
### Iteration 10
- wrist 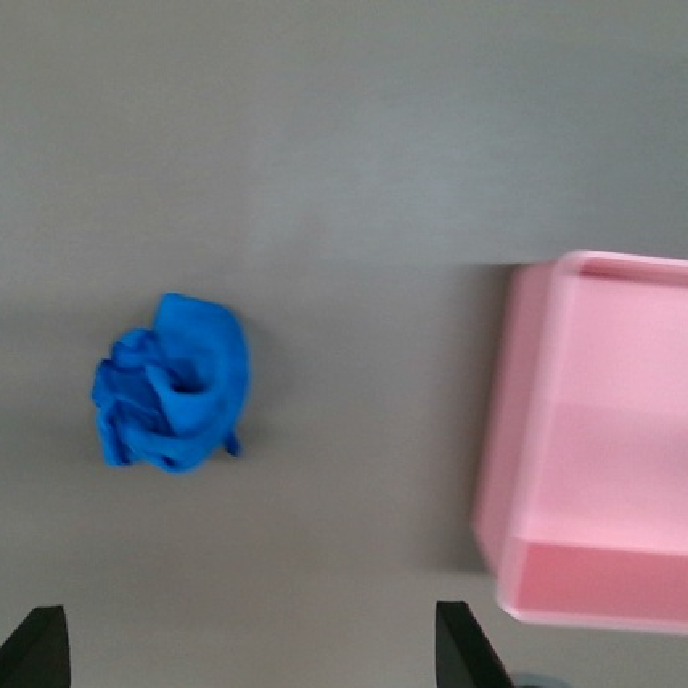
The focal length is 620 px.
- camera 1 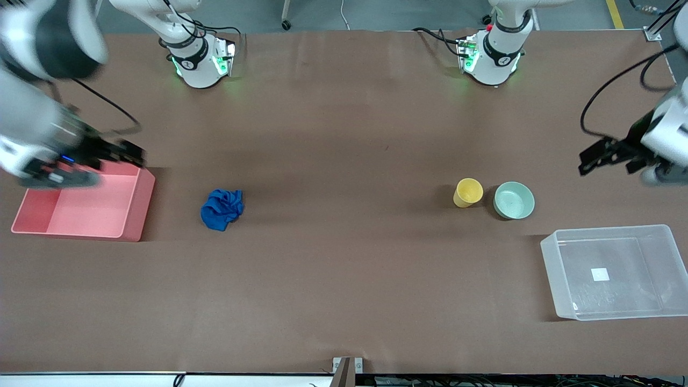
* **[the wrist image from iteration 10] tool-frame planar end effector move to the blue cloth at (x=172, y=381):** left 0.070 m, then up 0.033 m

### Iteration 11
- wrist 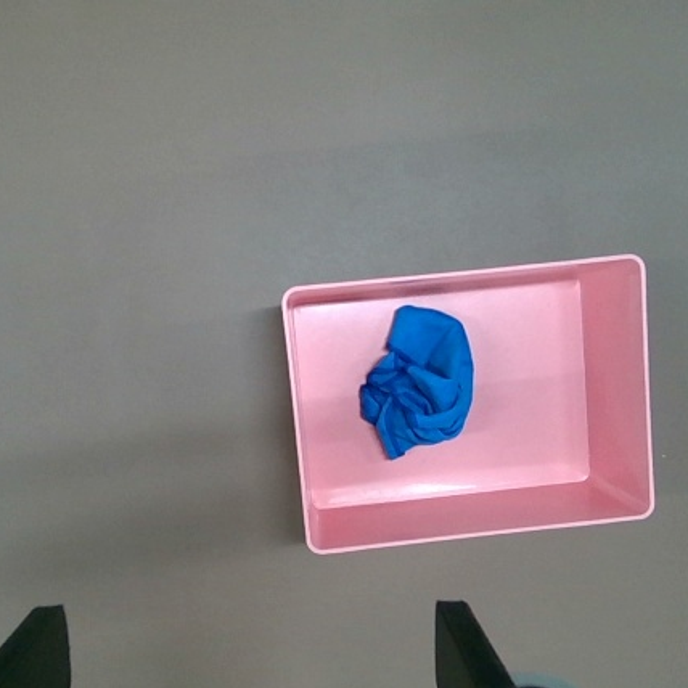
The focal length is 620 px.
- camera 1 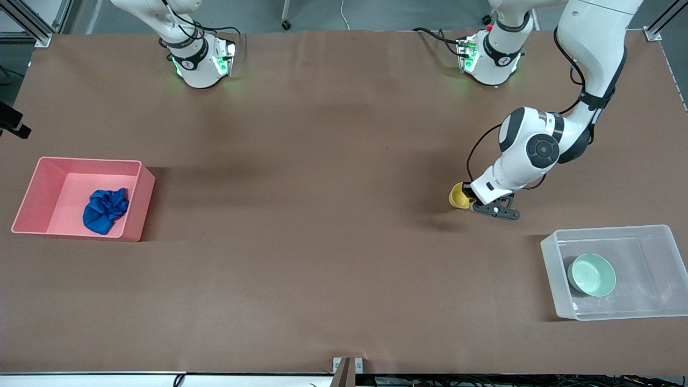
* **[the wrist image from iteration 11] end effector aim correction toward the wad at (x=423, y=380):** right 0.137 m, then up 0.018 m
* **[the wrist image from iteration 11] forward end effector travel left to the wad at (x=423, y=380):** 0.426 m
